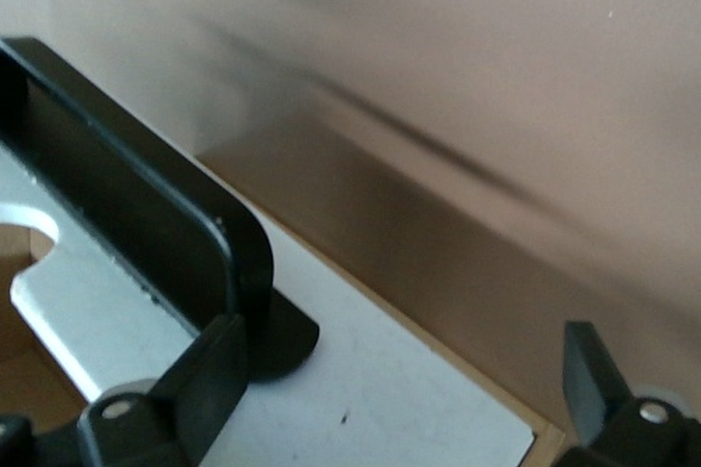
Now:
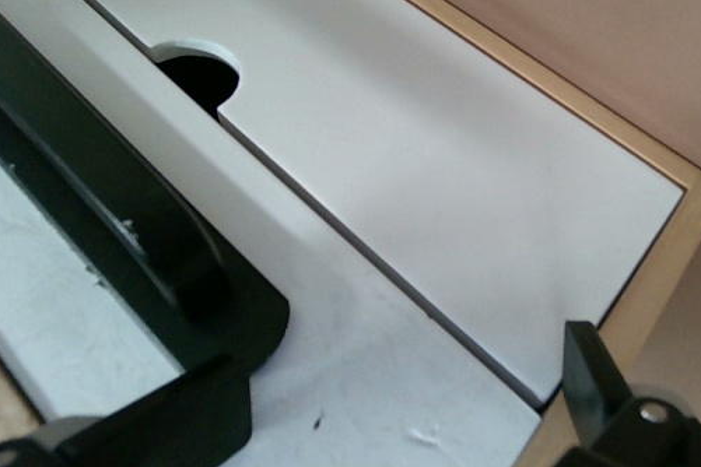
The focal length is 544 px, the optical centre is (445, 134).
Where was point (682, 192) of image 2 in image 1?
[535, 439]
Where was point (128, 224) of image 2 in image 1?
moved
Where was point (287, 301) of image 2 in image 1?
moved
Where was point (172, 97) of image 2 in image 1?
hidden
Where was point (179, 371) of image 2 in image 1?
on the gripper
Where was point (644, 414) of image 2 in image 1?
on the gripper
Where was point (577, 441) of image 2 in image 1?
on the gripper
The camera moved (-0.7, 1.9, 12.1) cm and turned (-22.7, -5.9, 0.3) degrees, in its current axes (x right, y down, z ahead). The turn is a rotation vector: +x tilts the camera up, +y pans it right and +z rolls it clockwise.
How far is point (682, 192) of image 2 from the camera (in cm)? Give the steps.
Same point in image 1: (535, 439)
Lens distortion: small
Corrected for the turn = (535, 439) rotated by (22.7, 5.9, -0.3) degrees = (580, 199)
Parallax in x = 580 - 682 = -102 px
Pixels from centre = 580 - 445 = 135 px
Depth = (focal length · move right - pixels from centre · move ahead) / parallax = (544 · (-0.7) - 135 · 12.1) / (-102) = (-380.8 - 1633.5) / (-102) = -2014.3 / (-102) = 19.7 cm
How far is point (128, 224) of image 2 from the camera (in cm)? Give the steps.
Same point in image 1: it moved, so can't triangulate
Depth ≈ 12.7 cm
